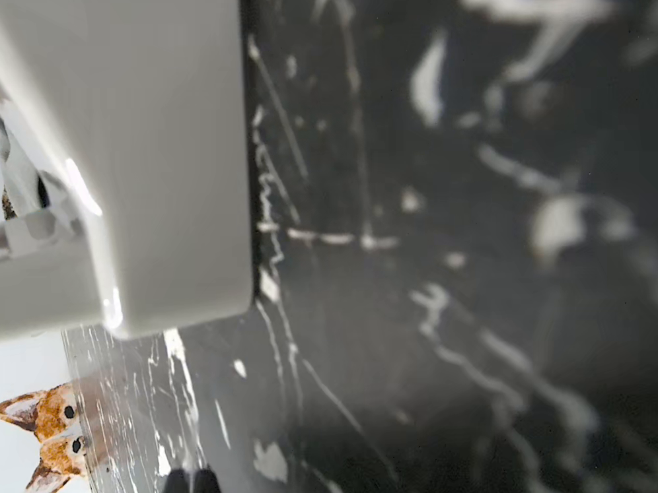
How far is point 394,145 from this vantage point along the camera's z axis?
4.6cm

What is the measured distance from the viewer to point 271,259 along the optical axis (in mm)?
68

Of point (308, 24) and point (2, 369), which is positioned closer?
point (308, 24)

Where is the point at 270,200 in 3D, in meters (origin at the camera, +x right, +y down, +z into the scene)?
(-0.009, -0.006, 0.064)

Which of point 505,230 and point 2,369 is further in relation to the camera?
point 2,369

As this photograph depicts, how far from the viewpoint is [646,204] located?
0.126ft

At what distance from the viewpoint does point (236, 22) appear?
0.178 ft

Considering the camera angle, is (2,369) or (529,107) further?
(2,369)

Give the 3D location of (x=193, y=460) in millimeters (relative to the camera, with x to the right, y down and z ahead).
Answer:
(-41, 61, 130)

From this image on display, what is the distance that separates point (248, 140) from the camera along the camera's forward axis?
63 mm

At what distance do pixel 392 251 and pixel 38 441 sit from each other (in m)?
0.657

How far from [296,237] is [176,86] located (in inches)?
0.97

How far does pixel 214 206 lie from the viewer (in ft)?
0.212

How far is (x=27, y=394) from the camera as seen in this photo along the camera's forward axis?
19.77 inches

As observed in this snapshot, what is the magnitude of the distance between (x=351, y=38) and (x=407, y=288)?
2.4 centimetres

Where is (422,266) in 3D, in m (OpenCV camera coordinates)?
(0.008, 0.002, 0.048)

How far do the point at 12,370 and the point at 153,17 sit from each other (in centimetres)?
60.6

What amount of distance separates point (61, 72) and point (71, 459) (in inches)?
26.25

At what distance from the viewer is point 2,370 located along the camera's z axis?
47.9 cm

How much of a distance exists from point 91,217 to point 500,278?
5.0cm

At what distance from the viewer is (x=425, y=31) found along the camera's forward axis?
0.138 feet
